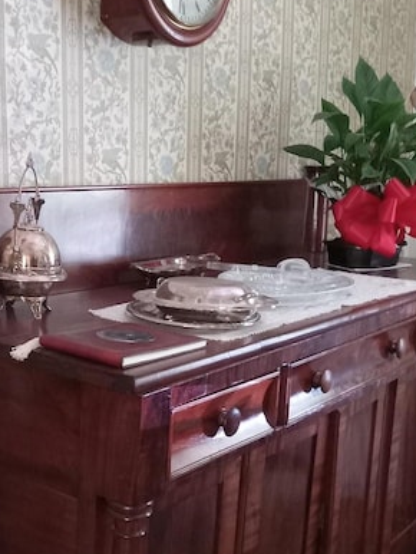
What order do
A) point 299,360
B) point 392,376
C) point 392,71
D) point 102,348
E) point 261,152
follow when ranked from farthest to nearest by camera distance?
1. point 392,71
2. point 261,152
3. point 392,376
4. point 299,360
5. point 102,348

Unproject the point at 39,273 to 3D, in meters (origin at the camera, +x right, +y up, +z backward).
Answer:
(-0.27, 0.01, -1.45)

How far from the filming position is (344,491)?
1.87m

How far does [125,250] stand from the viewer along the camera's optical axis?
6.16 ft

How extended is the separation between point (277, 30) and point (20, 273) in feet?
4.04

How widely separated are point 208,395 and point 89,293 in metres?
0.51

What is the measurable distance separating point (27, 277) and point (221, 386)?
1.19 ft

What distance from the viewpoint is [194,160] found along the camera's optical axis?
2139mm

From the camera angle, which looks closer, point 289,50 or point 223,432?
point 223,432

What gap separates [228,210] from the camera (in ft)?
7.11

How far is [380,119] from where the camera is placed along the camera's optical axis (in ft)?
7.20

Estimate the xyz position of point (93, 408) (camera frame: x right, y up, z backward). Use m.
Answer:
(-0.16, -0.18, -1.24)

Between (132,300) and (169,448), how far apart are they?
40 centimetres

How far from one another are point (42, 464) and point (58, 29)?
855mm

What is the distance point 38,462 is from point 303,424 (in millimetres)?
536

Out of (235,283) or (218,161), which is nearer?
(235,283)

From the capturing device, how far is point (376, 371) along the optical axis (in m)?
1.85

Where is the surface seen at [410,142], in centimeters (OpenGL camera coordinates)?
(48, 31, -223)

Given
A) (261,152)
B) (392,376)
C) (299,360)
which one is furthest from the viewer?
(261,152)

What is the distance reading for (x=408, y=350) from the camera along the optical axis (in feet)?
6.54

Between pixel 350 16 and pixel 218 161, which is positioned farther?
pixel 350 16

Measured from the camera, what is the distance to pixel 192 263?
6.25 ft

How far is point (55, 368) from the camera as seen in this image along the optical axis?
125 cm
